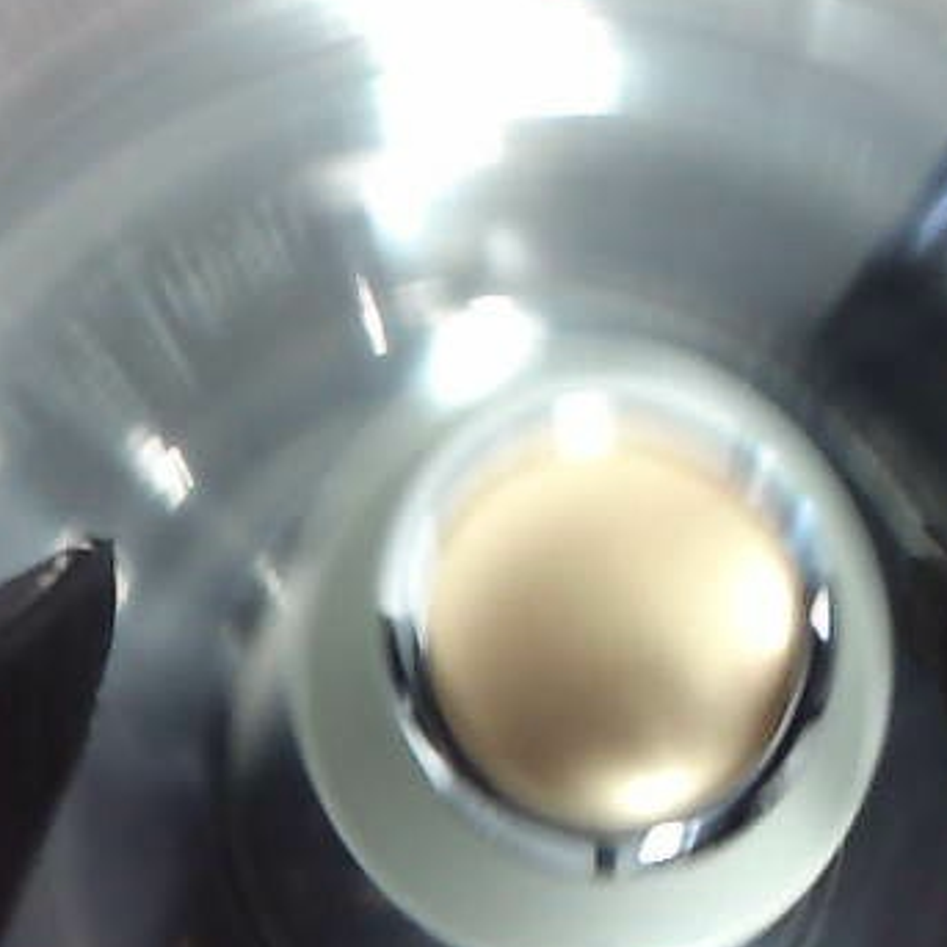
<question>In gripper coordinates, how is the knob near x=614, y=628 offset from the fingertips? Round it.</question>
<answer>Right by 0.01 metres, down by 0.00 metres and back by 0.00 metres.</answer>
